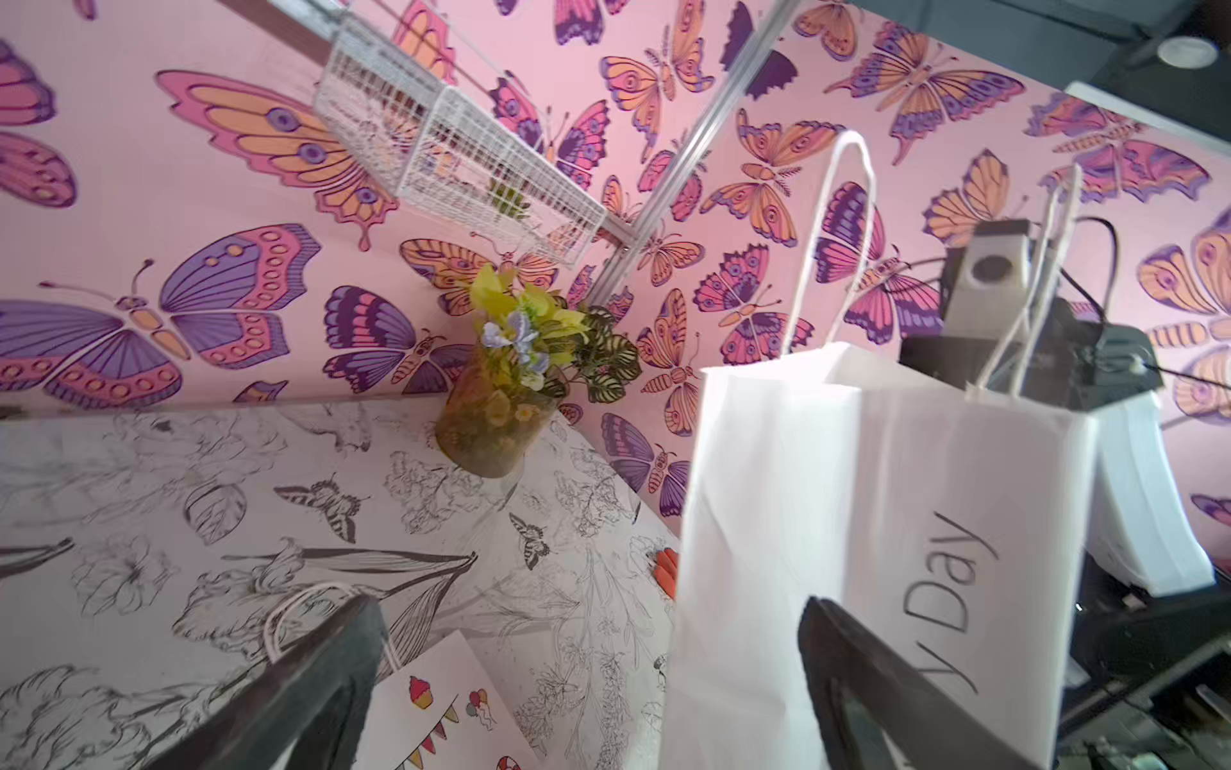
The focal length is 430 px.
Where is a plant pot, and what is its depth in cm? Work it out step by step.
Location: (494, 418)
Edge pixels: (456, 463), (511, 384)
Size in pixels = sqrt((511 - 456)**2 + (463 - 384)**2) = 96 px
Real size ~ 14.6 cm
Distance = focal length * real size / size in pixels = 430 * 14.6 / 96 = 65.4 cm
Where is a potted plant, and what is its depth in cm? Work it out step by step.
Location: (545, 346)
Edge pixels: (500, 476), (565, 302)
Size in pixels = sqrt((565 - 500)**2 + (476 - 302)**2) = 186 px
Real size ~ 27.1 cm
Distance = focal length * real size / size in pixels = 430 * 27.1 / 186 = 62.7 cm
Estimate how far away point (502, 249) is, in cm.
71.0
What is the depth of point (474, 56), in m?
0.504
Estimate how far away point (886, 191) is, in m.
0.751
